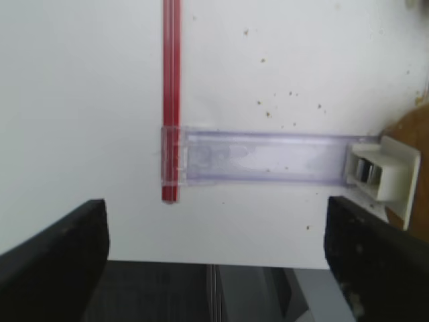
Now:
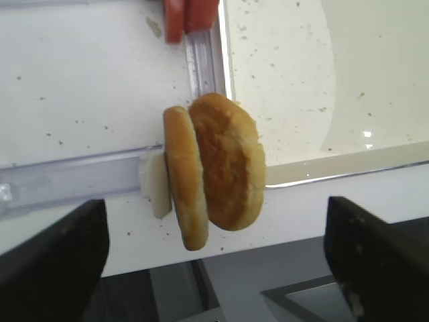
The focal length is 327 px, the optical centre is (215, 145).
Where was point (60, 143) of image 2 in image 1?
[267, 114]
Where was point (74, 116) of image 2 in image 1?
[291, 88]
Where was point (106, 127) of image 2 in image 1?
[319, 106]
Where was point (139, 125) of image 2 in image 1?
[356, 110]
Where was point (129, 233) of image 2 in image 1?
[308, 227]
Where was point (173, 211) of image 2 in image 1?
hidden
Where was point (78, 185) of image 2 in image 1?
[274, 164]
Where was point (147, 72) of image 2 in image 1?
[383, 50]
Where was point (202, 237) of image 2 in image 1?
out of view
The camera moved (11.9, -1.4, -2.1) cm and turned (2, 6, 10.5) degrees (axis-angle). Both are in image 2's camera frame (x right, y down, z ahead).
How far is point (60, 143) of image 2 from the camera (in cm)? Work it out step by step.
Match in image 1: (267, 114)
Lens distortion: small
With the camera's turn undone = (267, 114) rotated by (-2, -6, -10.5) degrees = (227, 120)
Parallax in x = 227 - 60 = 167 px
Pixels from centre = 227 - 215 = 12 px
Depth = (focal length * move right - pixels from centre * move ahead) / parallax = (327 * 11.9 - 12 * (-2.1)) / 167 = (3891.3 - (-25.2)) / 167 = 3916.5 / 167 = 23.5 cm
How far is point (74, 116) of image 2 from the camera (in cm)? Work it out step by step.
Match in image 1: (291, 88)
Lens distortion: small
With the camera's turn undone = (291, 88) rotated by (-2, -6, -10.5) degrees = (245, 91)
Parallax in x = 245 - 74 = 171 px
Pixels from centre = 245 - 215 = 30 px
Depth = (focal length * move right - pixels from centre * move ahead) / parallax = (327 * 11.9 - 30 * (-2.1)) / 171 = (3891.3 - (-63)) / 171 = 3954.3 / 171 = 23.1 cm
